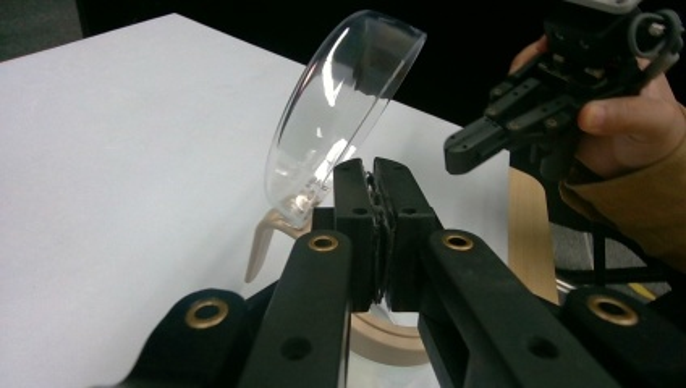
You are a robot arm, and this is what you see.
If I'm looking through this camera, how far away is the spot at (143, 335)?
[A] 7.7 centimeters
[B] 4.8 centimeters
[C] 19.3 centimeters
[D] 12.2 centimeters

[C] 19.3 centimeters

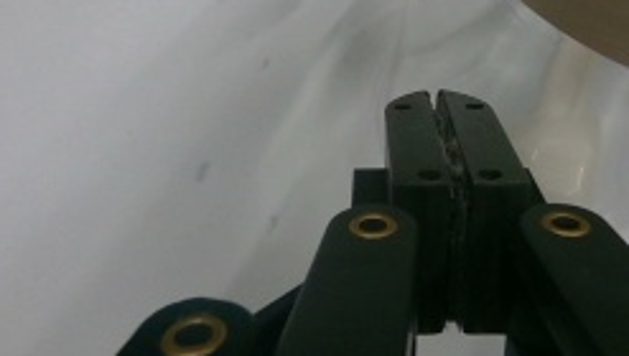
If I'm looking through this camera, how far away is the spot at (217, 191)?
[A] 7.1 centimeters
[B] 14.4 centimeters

[B] 14.4 centimeters

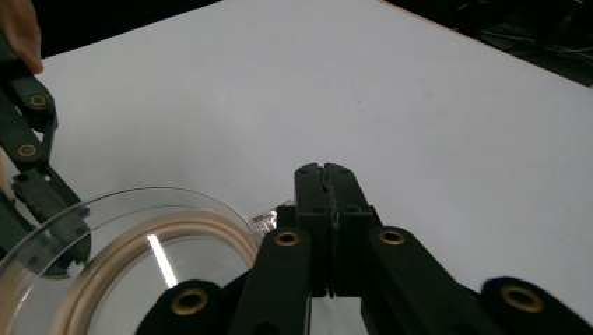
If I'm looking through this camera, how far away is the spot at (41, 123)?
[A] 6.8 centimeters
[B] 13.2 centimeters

[B] 13.2 centimeters

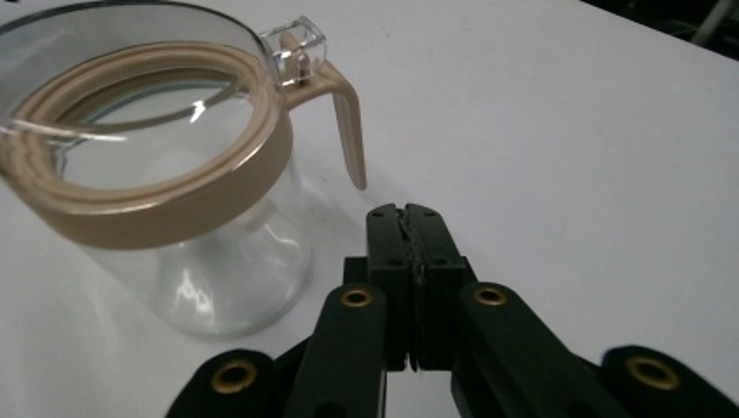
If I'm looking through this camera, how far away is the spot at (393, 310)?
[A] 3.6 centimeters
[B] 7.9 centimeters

[B] 7.9 centimeters

